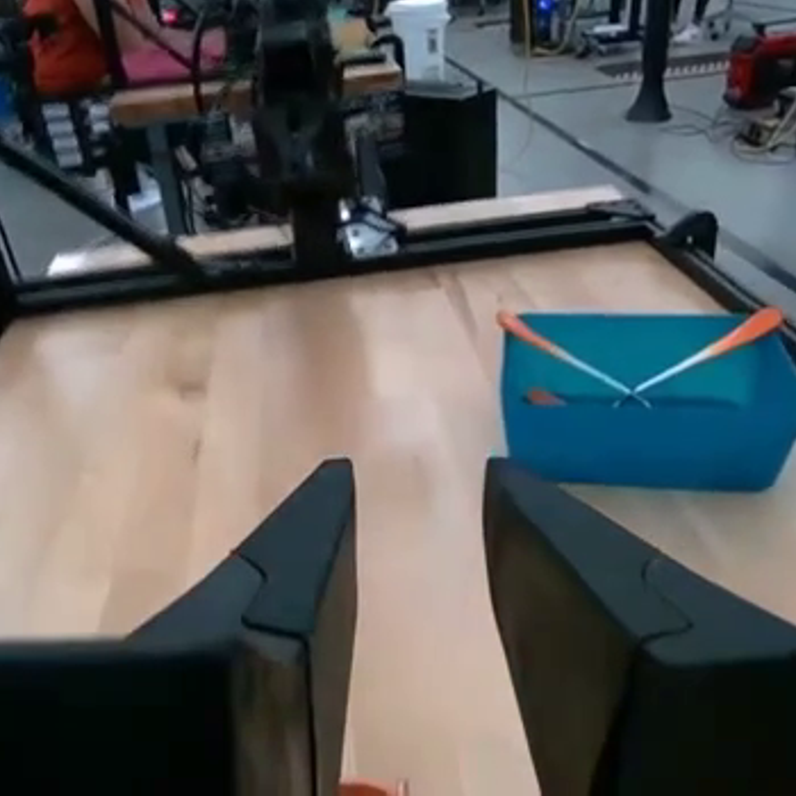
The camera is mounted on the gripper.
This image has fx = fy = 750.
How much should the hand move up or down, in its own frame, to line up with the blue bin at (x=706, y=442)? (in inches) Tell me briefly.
Go 5.4 in down.
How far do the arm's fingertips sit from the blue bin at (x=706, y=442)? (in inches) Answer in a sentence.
The blue bin at (x=706, y=442) is located 16.1 in from the end effector's fingertips.
